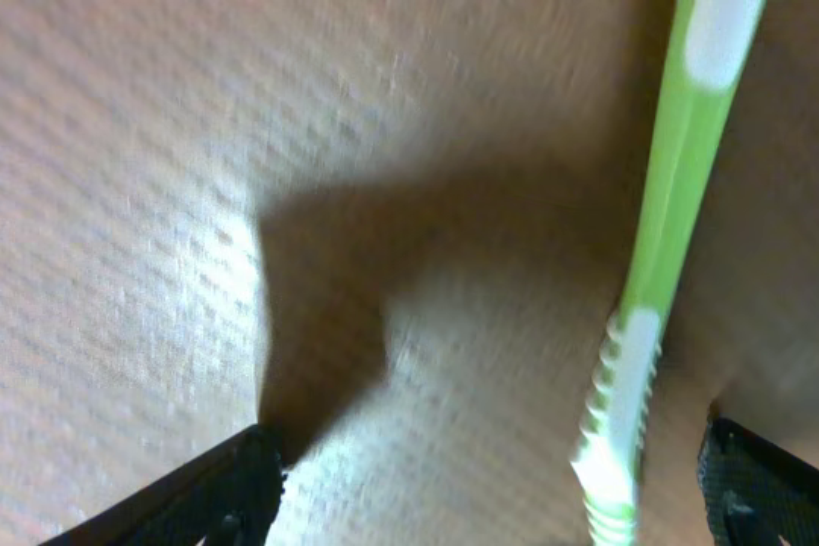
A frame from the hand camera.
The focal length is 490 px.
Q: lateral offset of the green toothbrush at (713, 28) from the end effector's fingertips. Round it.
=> right by 3 centimeters
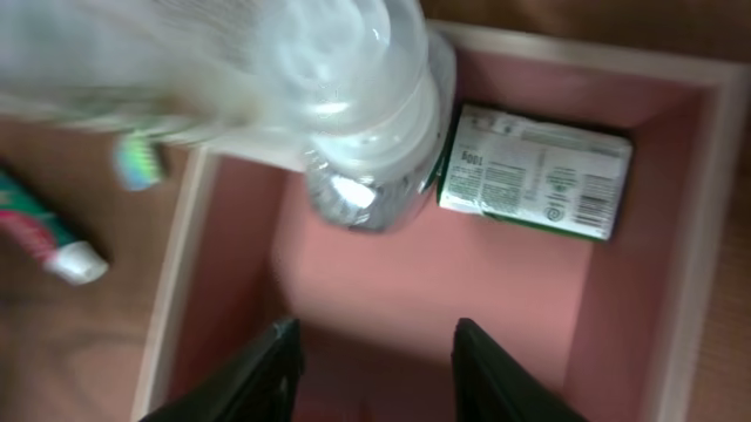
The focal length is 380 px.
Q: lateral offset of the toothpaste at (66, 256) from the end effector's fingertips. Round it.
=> left by 21 centimeters
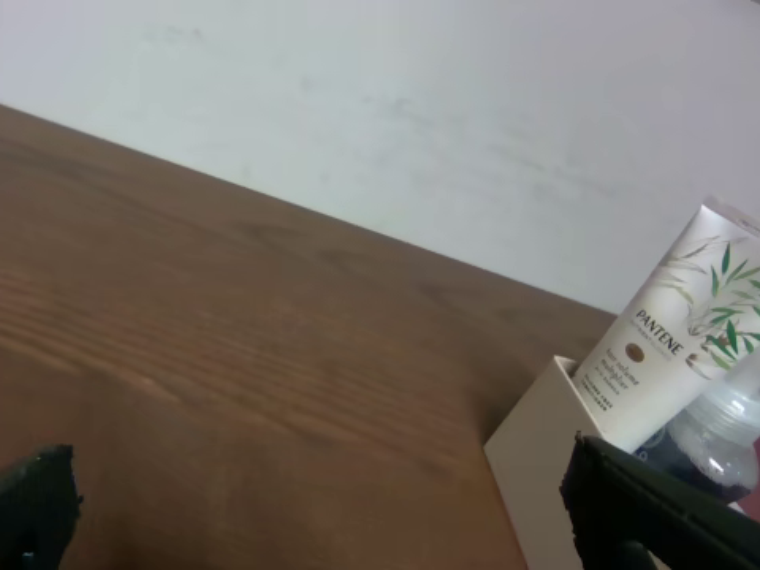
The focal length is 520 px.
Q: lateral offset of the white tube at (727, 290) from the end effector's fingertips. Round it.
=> right by 20 centimeters
